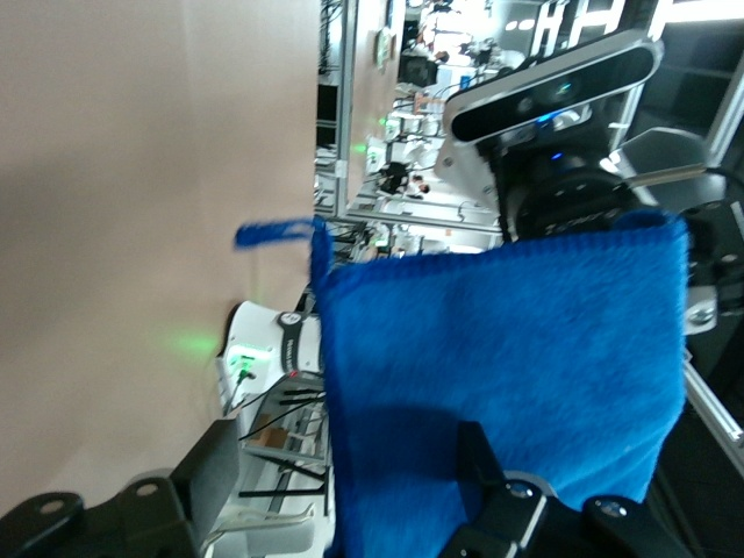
Prompt: Is the loop tag at 273,233 further left than the gripper is? Answer in JSON.
Response: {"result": true}

Prompt: What's the camera depth reading for the towel at 512,337? Use m. Roughly is fine. Answer in JSON.
Response: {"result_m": 0.15}

Prompt: For the towel at 512,337, what's the left/right correction for the gripper? Use m. Roughly is fine. Answer in JSON. Use signs: + is left.
Response: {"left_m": -0.05}

Prompt: My hand camera: how far up or down to the loop tag at 273,233 from my aim? Use m. Roughly is fine. Answer in JSON. Use signs: + is down.
Response: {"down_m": -0.08}

